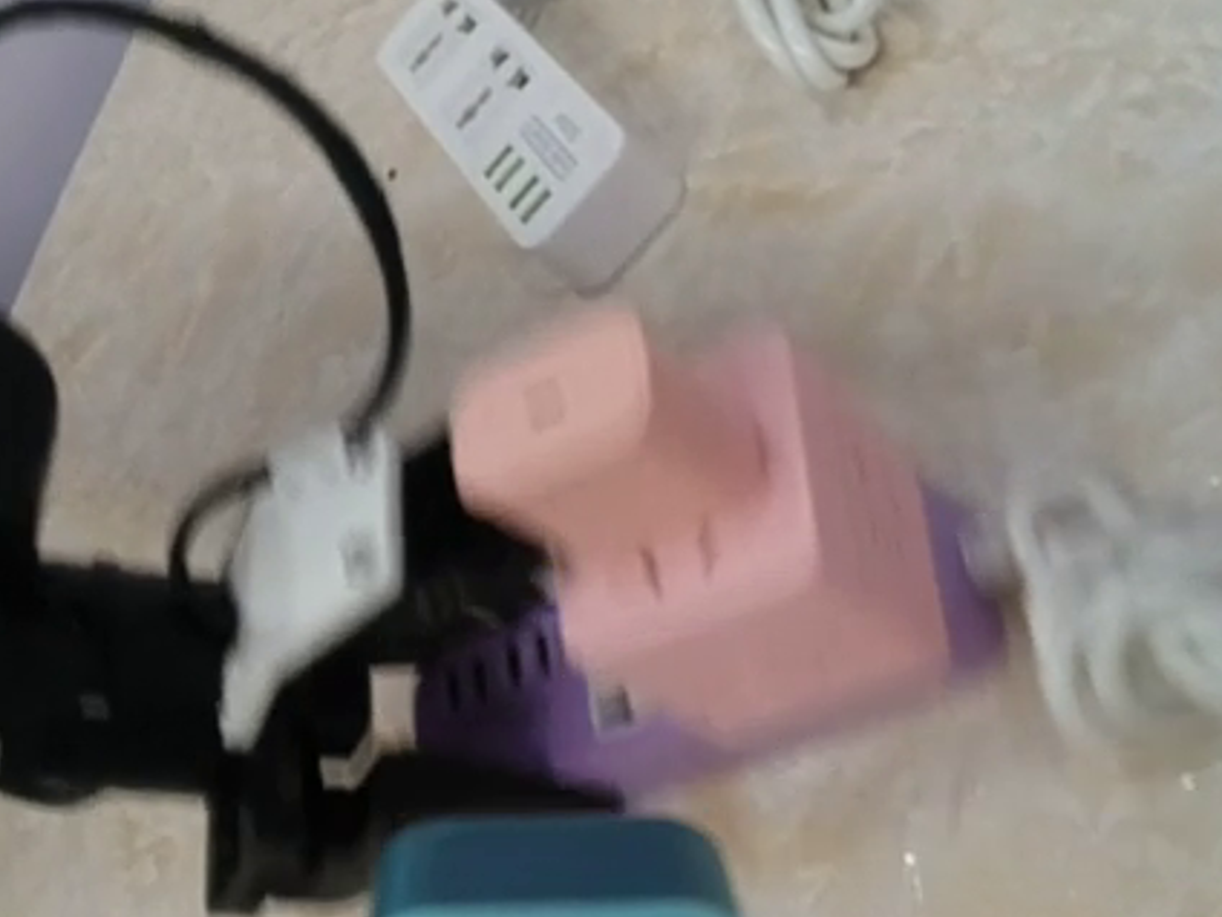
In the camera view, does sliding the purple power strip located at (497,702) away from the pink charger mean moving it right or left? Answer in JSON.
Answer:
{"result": "left"}
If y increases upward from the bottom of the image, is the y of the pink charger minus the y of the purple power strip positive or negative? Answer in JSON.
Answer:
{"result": "positive"}
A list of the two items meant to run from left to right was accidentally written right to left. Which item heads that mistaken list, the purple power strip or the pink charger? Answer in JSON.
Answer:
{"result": "the pink charger"}
